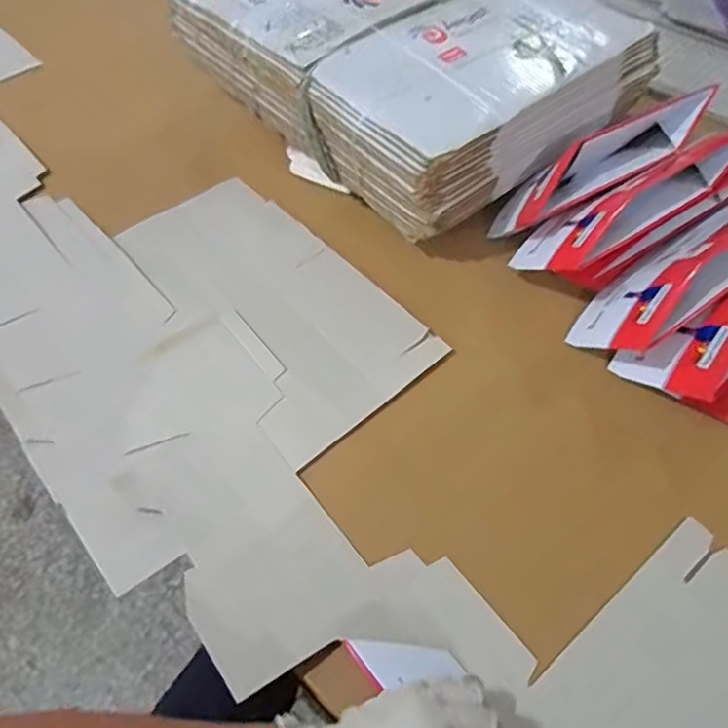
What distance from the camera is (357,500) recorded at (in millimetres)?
544

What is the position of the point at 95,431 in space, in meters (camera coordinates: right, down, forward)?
(-0.253, 0.063, 0.597)

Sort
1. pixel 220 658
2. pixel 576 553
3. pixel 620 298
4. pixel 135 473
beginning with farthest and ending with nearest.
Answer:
pixel 620 298 → pixel 135 473 → pixel 576 553 → pixel 220 658

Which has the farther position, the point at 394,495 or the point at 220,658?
the point at 394,495

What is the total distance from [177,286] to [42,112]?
78.1 centimetres

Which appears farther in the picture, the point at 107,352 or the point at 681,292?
the point at 107,352

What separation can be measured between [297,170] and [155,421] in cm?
39.8

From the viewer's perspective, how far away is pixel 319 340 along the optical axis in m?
0.648

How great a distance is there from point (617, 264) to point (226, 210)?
0.476 metres

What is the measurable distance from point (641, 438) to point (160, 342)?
1.622ft

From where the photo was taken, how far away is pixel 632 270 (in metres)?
0.653

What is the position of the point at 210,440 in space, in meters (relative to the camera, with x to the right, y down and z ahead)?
(-0.142, 0.070, 0.581)

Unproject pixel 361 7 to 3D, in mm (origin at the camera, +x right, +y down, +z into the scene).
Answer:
(-3, -453, 748)

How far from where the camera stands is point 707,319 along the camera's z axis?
1.919ft

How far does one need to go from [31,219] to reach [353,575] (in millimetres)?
625

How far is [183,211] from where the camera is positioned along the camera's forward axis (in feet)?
2.572

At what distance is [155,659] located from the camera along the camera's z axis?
117.7cm

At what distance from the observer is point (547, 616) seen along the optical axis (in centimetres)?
47.6

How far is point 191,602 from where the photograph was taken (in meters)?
0.480

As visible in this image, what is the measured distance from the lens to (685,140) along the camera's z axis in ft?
2.349

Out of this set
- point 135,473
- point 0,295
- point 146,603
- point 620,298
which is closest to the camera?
point 135,473

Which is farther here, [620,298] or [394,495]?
[620,298]

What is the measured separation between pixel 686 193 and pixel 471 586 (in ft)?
1.648
